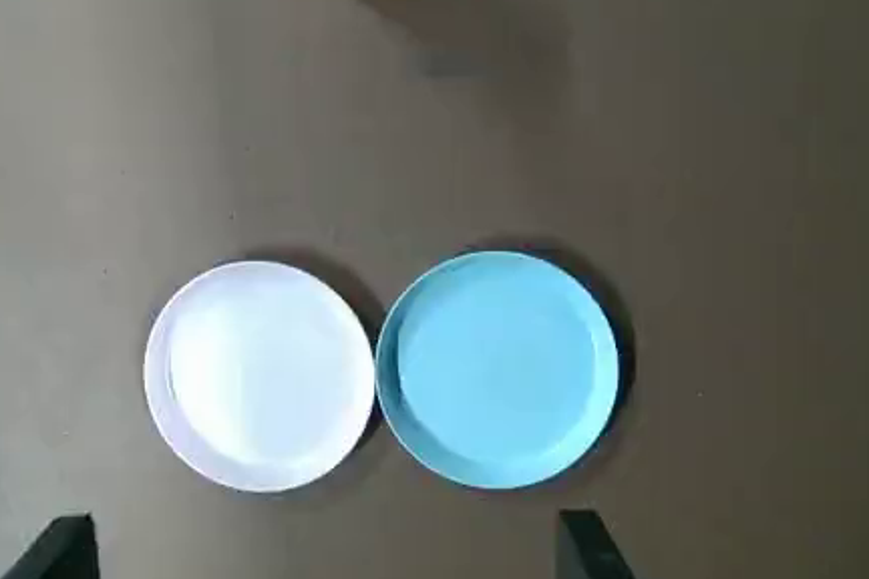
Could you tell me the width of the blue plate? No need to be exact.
186 mm

